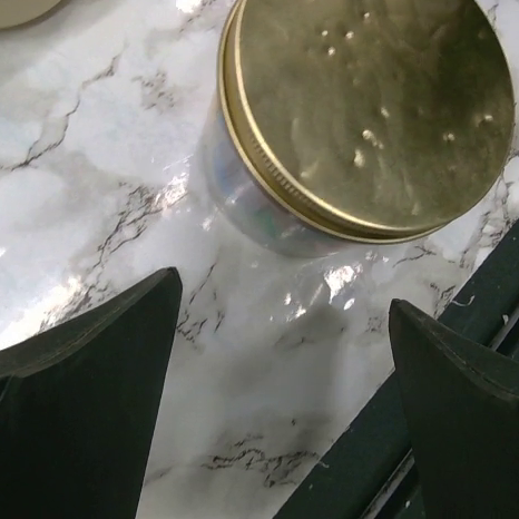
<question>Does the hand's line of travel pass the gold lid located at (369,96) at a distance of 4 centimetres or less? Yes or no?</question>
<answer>no</answer>
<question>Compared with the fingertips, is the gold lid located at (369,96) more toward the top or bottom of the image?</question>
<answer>top</answer>
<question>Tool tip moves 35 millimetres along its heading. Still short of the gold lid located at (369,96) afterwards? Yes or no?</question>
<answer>no</answer>
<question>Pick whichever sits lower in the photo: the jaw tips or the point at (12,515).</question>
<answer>the point at (12,515)</answer>
